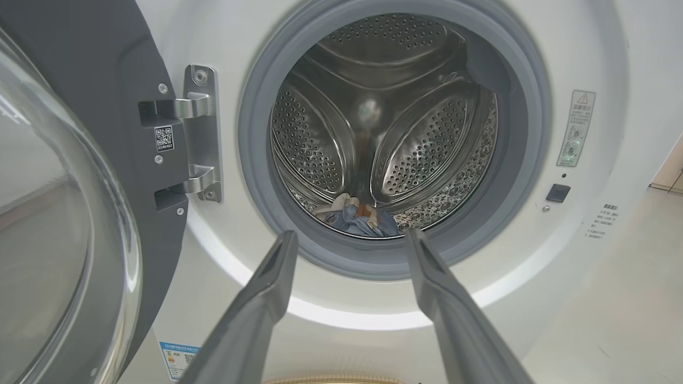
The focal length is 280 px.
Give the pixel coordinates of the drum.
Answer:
[350,234]

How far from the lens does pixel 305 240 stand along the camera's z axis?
1.061 ft

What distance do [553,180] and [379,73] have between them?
317mm

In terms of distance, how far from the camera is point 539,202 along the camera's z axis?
0.942 ft

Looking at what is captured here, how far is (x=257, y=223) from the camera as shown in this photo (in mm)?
304

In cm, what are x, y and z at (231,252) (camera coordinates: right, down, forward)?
(-12.7, 7.0, 32.3)

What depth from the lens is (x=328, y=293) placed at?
14.24 inches

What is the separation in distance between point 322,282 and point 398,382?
0.590ft

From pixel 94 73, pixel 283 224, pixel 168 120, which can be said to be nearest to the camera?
pixel 94 73

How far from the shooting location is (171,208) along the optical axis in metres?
0.23

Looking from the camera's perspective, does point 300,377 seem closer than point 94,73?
No

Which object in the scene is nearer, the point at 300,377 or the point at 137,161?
the point at 137,161

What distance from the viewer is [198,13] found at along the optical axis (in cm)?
20.5

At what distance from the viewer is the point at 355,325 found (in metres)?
0.36

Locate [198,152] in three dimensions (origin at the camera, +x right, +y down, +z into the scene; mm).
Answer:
(-134, -37, 261)

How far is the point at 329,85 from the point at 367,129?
0.11 m

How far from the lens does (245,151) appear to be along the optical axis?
0.26 m

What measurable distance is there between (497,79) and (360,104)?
0.873 ft
